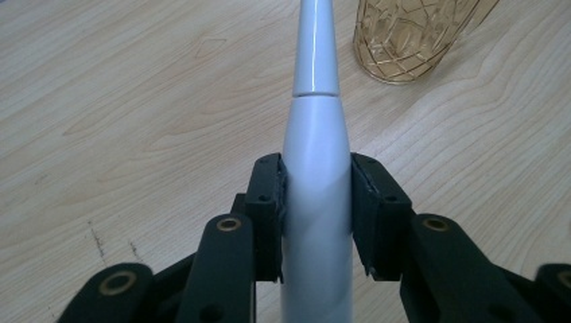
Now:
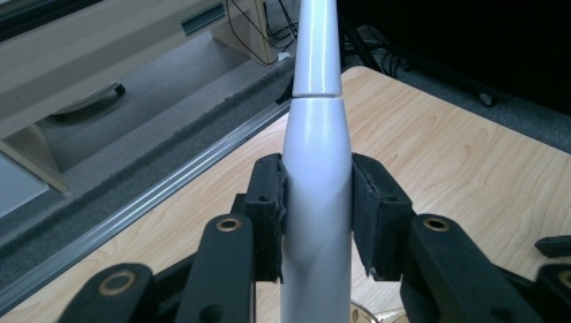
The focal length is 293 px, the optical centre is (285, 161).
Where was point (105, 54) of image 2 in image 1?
out of view
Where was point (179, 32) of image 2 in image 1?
out of view
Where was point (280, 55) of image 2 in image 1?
out of view
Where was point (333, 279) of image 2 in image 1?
moved
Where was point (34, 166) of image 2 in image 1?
out of view
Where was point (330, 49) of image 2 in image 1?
moved
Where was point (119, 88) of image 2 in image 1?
out of view
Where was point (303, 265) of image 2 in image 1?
moved
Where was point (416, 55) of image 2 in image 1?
out of view
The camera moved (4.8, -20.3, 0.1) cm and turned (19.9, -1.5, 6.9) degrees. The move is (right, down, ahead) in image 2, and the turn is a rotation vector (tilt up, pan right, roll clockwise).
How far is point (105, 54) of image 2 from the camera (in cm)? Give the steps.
Match in image 1: out of view, so can't triangulate
Estimated depth ≈ 108.7 cm
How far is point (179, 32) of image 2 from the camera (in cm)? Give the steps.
Match in image 1: out of view, so can't triangulate
Estimated depth ≈ 121.7 cm
